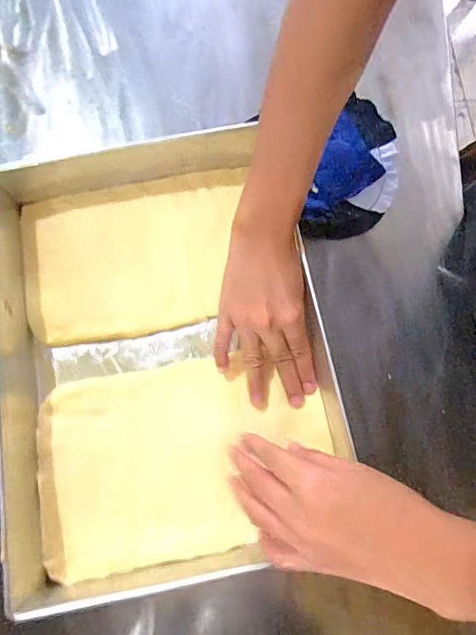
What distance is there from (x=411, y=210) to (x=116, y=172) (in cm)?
30.7

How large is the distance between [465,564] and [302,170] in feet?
0.90

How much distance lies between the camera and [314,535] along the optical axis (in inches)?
10.05

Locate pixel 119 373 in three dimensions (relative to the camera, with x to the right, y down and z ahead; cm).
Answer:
(-10.9, 5.2, 39.9)

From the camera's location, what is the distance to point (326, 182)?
0.45m

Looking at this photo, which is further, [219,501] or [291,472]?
[219,501]

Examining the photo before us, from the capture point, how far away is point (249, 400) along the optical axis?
38.8 centimetres

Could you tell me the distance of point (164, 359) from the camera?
1.337ft

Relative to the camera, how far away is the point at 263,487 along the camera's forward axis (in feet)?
0.94

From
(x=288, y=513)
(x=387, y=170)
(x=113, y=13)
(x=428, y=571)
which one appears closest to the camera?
(x=428, y=571)

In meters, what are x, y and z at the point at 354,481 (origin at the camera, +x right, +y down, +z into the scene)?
(0.071, 0.099, 0.262)

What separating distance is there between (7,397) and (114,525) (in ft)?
0.49

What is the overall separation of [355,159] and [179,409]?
0.32 metres

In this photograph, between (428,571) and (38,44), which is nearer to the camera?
(428,571)

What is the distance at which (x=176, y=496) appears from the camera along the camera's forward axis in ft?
1.20

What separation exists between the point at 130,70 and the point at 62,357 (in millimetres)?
329

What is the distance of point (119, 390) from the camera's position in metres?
0.39

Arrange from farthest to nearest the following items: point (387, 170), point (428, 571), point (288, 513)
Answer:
point (387, 170)
point (288, 513)
point (428, 571)

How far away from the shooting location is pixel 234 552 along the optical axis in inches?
13.85

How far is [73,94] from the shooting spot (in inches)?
19.19

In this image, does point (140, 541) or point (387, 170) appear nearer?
point (140, 541)

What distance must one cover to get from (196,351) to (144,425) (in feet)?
0.27

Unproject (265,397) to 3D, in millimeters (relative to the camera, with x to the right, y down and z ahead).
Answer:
(24, 72, 388)
